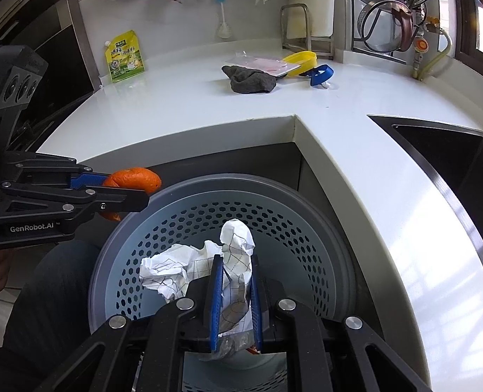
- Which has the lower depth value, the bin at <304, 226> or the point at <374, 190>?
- the point at <374, 190>
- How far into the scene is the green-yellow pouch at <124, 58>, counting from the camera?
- 548 millimetres
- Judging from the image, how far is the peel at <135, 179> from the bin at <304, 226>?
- 174 millimetres
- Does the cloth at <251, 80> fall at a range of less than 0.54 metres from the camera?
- yes
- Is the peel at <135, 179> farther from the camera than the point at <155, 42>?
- no
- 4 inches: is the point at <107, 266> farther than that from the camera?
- yes
